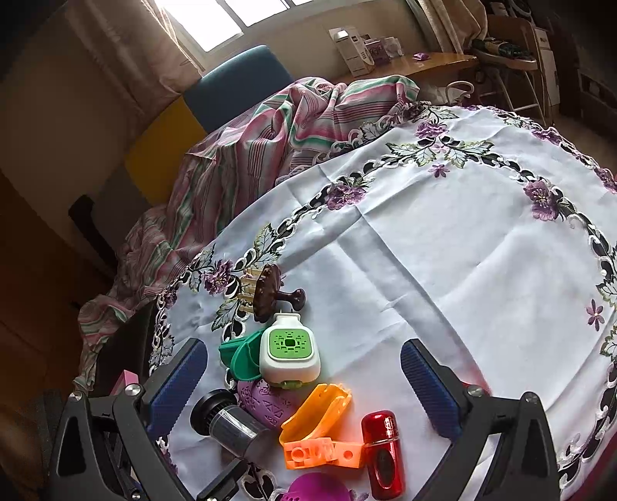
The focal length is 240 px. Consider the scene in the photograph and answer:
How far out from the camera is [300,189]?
386mm

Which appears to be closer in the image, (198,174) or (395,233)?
(395,233)

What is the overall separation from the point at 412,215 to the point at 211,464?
0.36 meters

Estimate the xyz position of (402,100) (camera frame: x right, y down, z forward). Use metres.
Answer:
(0.197, -0.336, 0.351)

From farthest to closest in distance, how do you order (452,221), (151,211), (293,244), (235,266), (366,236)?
(151,211), (235,266), (293,244), (366,236), (452,221)

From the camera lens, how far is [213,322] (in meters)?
0.31

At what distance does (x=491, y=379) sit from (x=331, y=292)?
179mm

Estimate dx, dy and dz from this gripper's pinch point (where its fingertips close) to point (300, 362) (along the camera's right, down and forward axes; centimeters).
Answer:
(-0.3, 3.8, 5.0)

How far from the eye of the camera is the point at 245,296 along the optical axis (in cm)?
23.7

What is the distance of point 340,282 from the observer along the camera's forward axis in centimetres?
24.9

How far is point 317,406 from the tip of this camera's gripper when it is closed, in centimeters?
8.7

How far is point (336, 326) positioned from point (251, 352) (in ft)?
0.28

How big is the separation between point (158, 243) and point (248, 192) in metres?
0.35

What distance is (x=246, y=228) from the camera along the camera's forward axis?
1.314 ft

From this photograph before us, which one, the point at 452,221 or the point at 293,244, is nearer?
the point at 452,221

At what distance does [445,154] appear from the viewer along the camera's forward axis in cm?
27.2

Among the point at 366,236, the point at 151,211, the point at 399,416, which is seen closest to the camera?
the point at 399,416

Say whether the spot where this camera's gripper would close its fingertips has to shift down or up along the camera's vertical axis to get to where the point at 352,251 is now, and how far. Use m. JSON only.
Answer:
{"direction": "up", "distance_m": 0.057}

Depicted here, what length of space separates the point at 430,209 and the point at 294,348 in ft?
0.69

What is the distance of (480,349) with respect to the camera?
0.457 feet

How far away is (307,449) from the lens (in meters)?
0.12

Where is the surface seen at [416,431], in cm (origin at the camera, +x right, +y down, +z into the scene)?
(8.5, 12.1, 13.1)

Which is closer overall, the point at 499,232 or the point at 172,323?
the point at 499,232

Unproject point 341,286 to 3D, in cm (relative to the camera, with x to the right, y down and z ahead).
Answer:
(4.0, 1.8, 24.6)

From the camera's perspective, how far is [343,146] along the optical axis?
1.282 feet

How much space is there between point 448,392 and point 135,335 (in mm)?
604

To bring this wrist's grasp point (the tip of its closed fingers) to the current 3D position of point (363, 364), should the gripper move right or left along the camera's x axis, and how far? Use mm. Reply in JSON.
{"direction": "right", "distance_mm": 51}
